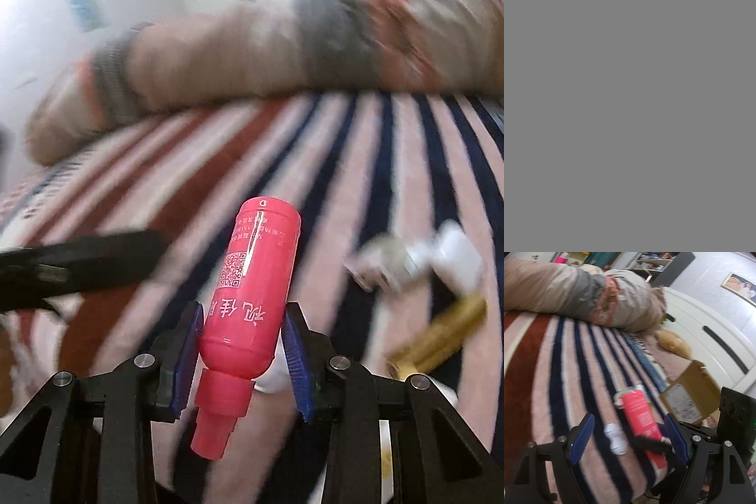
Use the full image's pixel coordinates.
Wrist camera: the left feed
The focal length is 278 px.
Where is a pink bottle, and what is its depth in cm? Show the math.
Location: (251, 288)
Edge pixels: (205, 319), (278, 338)
Size in pixels = sqrt((278 - 205)**2 + (338 - 319)**2) = 75 px
Actual size ~ 3.0 cm
Depth = focal length * actual size / size in pixels = 278 * 3.0 / 75 = 11.1 cm
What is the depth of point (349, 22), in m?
0.362
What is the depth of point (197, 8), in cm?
238.4
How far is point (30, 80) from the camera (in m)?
1.422
